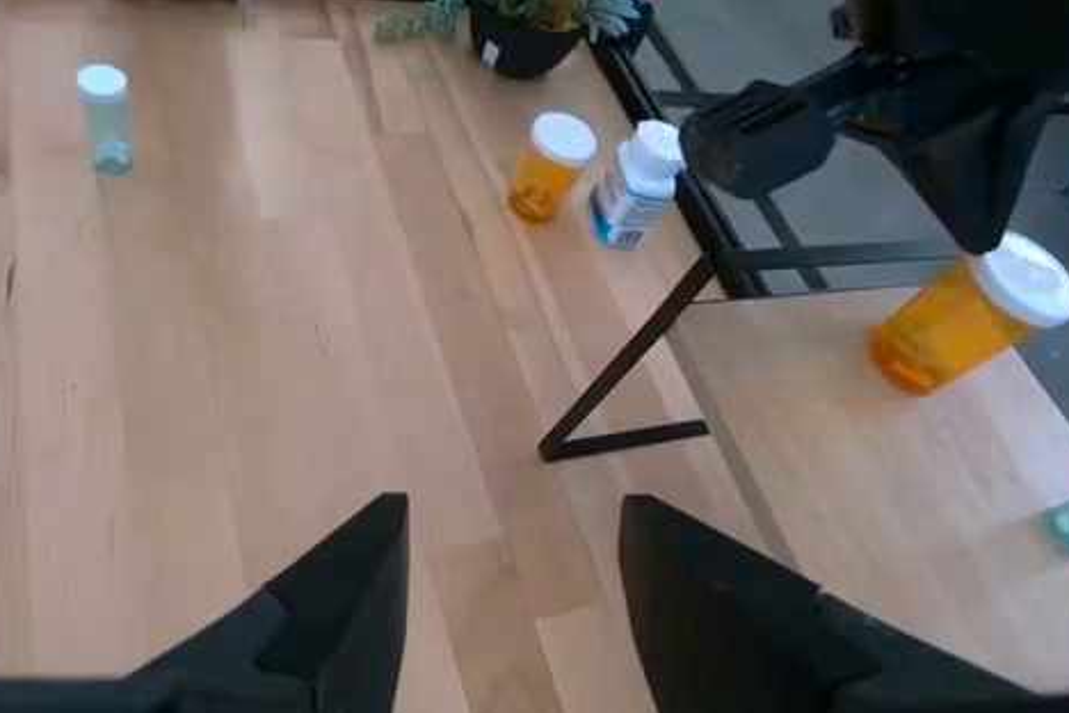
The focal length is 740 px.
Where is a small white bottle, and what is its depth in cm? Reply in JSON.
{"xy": [633, 193], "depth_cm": 51.2}
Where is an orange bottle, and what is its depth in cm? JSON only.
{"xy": [1003, 295], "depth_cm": 28.7}
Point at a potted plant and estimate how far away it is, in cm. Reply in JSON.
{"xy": [531, 39], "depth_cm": 58.7}
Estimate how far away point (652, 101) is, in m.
0.641
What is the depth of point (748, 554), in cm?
8.3
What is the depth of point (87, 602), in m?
0.338
